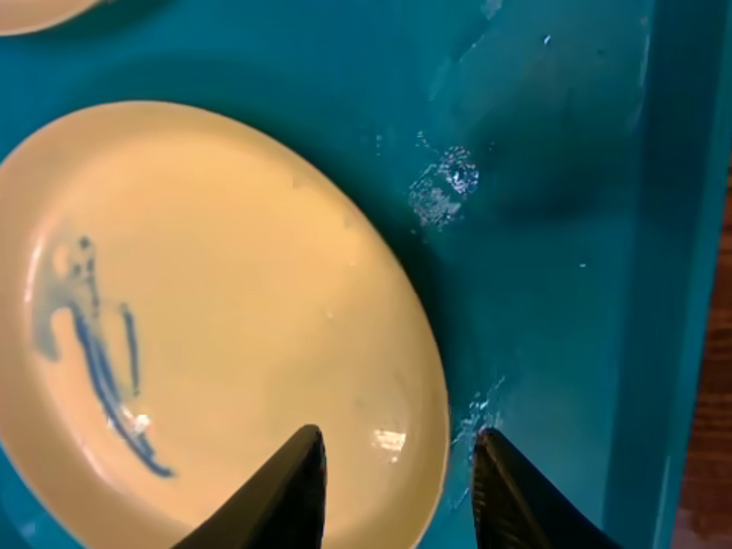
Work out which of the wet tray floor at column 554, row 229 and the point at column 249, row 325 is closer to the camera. The wet tray floor at column 554, row 229
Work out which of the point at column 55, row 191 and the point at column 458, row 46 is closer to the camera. The point at column 458, row 46
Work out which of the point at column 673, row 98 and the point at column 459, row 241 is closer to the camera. The point at column 673, row 98
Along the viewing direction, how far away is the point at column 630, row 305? 134 millimetres
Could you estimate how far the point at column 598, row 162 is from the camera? 129 millimetres
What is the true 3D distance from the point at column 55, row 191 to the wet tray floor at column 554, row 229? 176 millimetres
